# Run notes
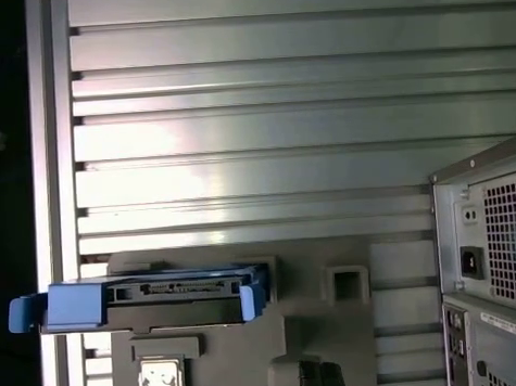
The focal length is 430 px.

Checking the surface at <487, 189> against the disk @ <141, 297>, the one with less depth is the disk @ <141, 297>.
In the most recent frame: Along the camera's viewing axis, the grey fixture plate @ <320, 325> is 0.35 meters out.
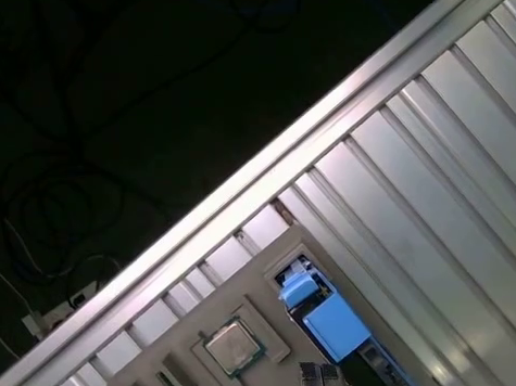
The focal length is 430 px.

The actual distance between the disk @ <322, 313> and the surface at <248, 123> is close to 1.04 meters.
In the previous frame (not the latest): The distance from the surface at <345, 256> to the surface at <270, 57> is 0.18 meters.
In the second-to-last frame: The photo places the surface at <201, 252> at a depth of 0.37 meters.
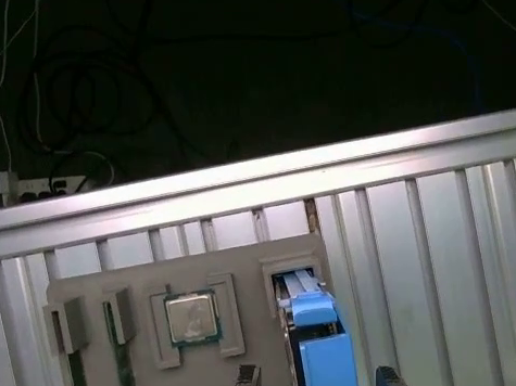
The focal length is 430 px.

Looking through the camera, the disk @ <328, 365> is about 0.16 meters away.
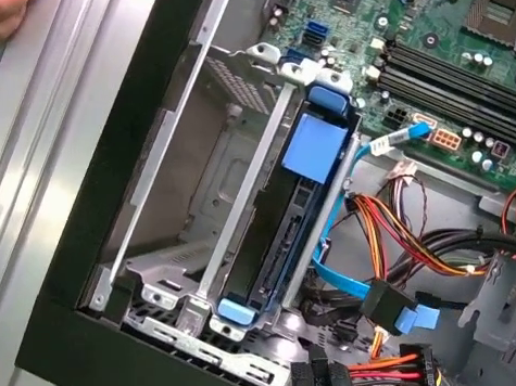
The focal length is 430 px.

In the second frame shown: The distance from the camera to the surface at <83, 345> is 0.36 meters.
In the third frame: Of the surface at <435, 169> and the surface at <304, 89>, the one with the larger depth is the surface at <304, 89>.
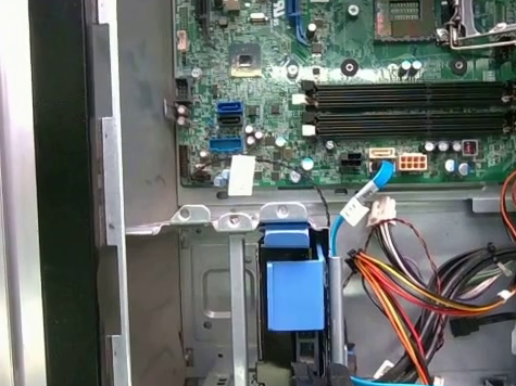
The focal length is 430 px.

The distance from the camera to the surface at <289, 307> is 0.16 meters.
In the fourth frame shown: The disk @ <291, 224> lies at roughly 0.20 meters from the camera.
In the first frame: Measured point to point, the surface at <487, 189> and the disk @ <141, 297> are 0.23 meters apart.
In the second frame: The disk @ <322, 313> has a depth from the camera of 0.19 meters.
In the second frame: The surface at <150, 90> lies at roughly 1.22 meters from the camera.
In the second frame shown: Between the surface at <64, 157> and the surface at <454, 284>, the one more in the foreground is the surface at <454, 284>.
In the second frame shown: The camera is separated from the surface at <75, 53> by 1.23 meters.
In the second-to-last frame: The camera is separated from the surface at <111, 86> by 0.38 meters.
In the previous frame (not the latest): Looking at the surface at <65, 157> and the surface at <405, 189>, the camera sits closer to the surface at <405, 189>.
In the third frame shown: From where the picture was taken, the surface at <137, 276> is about 0.32 meters away.
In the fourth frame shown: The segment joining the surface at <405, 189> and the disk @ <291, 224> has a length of 0.17 meters.
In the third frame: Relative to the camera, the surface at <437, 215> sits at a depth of 0.32 meters.
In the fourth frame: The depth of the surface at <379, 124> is 0.32 meters.
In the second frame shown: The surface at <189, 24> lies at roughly 1.22 meters from the camera.
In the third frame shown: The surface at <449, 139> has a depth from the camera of 0.32 meters.
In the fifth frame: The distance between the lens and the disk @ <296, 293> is 0.16 meters.
